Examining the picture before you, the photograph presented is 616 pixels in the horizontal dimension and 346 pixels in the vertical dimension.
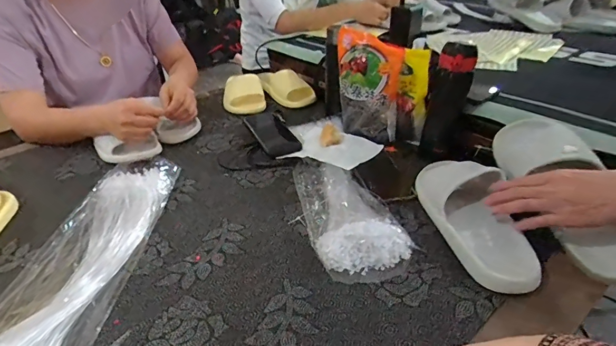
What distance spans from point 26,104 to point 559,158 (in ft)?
3.30

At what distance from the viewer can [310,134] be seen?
80.2 cm

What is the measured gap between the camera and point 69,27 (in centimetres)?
92.6

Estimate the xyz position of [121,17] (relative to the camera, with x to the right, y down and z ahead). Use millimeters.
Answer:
(-483, -402, 987)

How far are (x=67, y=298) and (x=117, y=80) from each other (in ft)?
2.32

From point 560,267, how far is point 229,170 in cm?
55.0

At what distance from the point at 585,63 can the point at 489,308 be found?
26.90 inches

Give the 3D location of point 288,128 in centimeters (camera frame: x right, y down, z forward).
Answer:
(-4.4, -9.7, 83.9)

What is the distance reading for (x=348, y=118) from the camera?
2.653 ft

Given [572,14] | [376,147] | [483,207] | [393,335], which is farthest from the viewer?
[572,14]

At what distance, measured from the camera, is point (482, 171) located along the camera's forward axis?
563 millimetres

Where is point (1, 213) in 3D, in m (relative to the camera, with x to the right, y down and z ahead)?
(-0.504, 0.066, 0.627)

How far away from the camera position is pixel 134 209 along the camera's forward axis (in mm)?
608

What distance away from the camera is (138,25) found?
1.02m

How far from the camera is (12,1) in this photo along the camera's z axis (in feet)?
2.76

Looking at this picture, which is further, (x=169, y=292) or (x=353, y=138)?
(x=353, y=138)

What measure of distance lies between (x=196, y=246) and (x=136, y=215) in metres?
0.12

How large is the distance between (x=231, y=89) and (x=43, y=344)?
703mm

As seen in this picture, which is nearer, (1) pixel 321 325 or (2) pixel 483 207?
(1) pixel 321 325

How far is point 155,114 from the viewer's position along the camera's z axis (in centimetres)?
78.8

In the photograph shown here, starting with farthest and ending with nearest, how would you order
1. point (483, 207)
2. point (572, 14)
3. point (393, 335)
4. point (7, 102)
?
point (572, 14) → point (7, 102) → point (483, 207) → point (393, 335)

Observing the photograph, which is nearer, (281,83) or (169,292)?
(169,292)

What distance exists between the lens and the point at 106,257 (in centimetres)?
54.0
